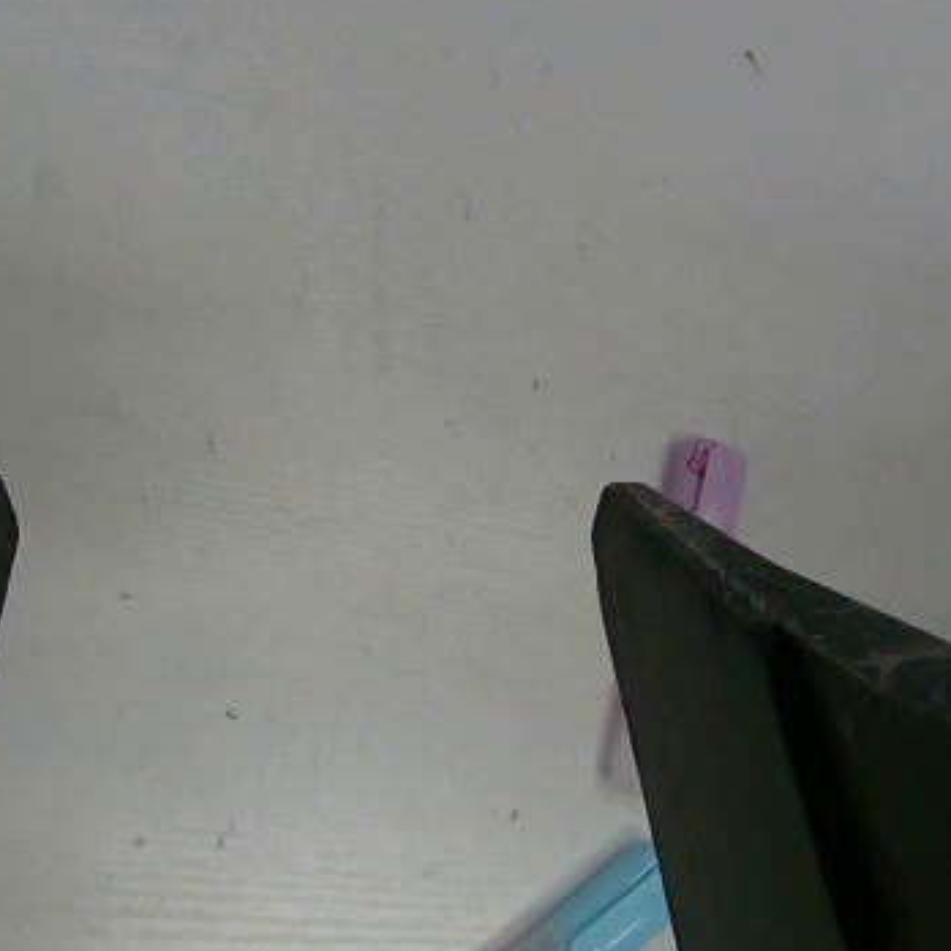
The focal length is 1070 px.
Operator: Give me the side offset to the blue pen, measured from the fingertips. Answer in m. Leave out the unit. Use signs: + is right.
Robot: 0.089
